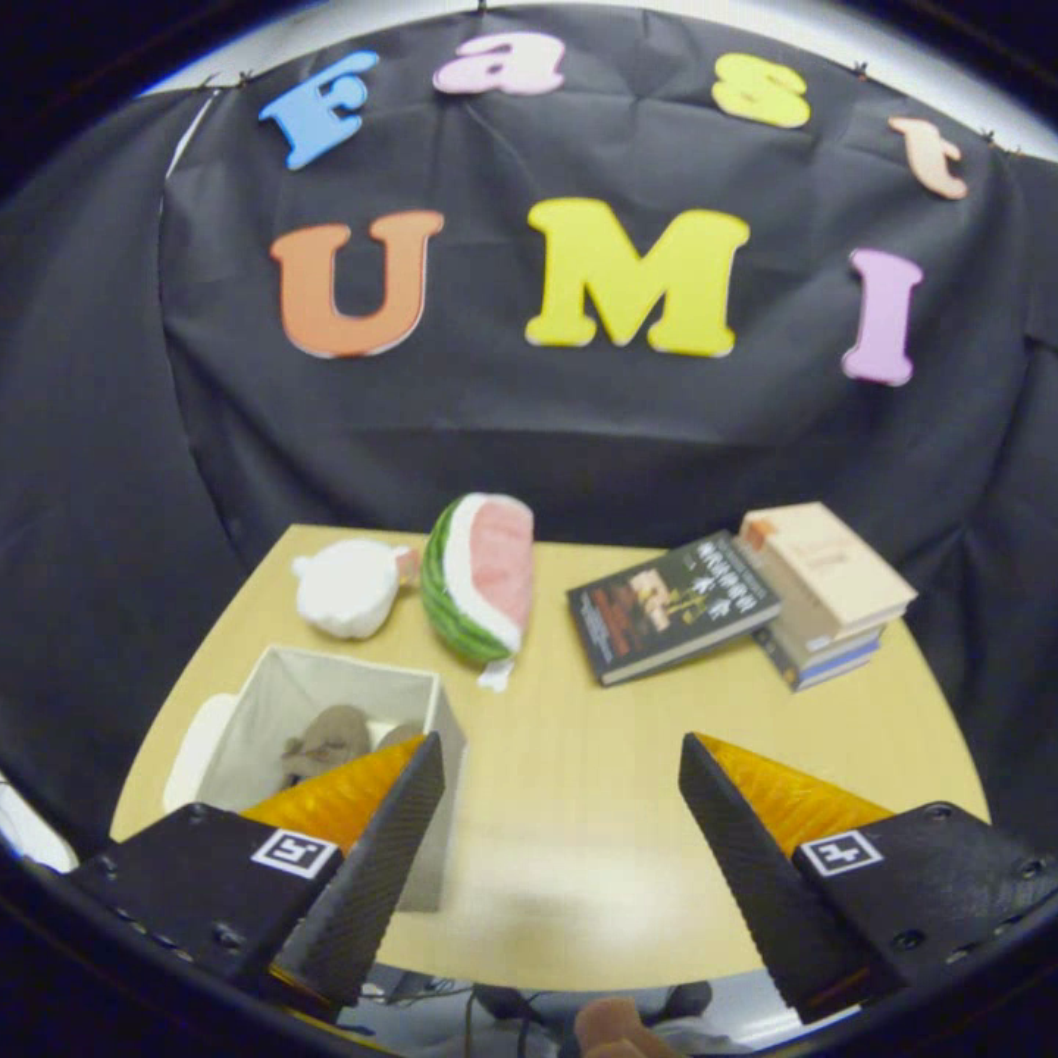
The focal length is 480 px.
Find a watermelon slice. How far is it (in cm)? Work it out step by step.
Position in the image: (476, 560)
Edge pixels: (422, 575), (531, 581)
Span in the image = sqrt((531 - 422)^2 + (581 - 575)^2) = 109 px
Physical span ≈ 14.6 cm
Distance from the camera = focal length * physical span / span in the image = 480 * 14.6 / 109 = 64.3 cm
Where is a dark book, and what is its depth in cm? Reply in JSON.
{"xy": [685, 600], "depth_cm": 62.0}
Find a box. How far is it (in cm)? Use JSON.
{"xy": [228, 773], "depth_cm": 28.6}
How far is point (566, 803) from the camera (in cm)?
44.0
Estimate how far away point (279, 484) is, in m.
0.89
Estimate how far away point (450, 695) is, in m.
0.56
